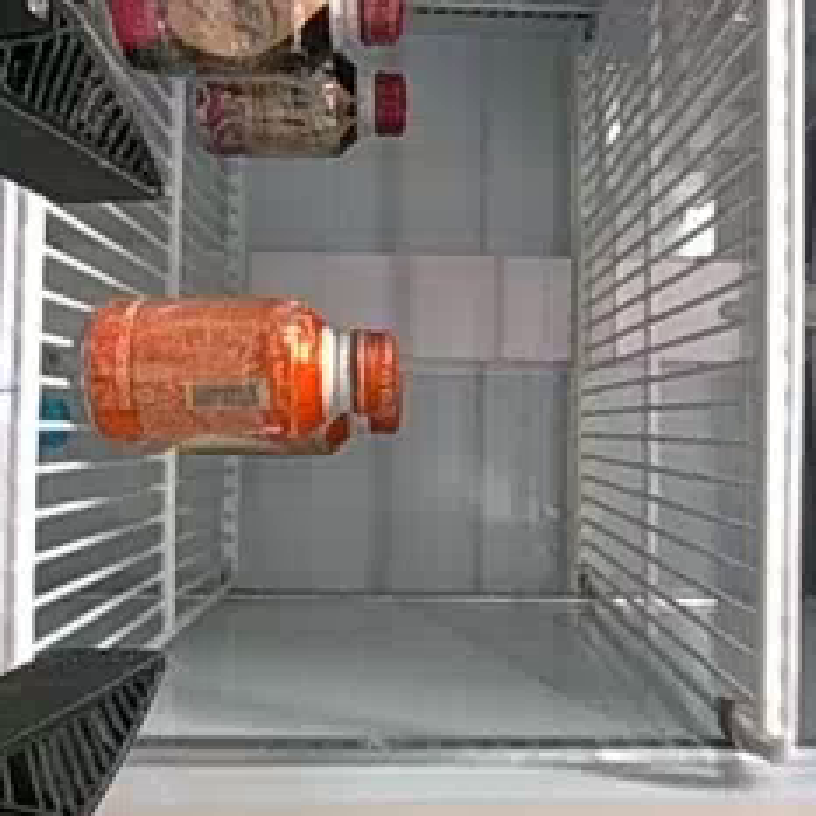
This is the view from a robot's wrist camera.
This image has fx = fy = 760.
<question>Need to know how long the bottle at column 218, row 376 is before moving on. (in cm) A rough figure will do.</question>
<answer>Physically, the bottle at column 218, row 376 is about 13 cm in length.</answer>
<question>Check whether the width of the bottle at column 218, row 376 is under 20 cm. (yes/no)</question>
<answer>yes</answer>
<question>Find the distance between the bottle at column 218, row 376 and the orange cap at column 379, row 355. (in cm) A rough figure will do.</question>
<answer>The distance of the bottle at column 218, row 376 from the orange cap at column 379, row 355 is about 7 cm.</answer>
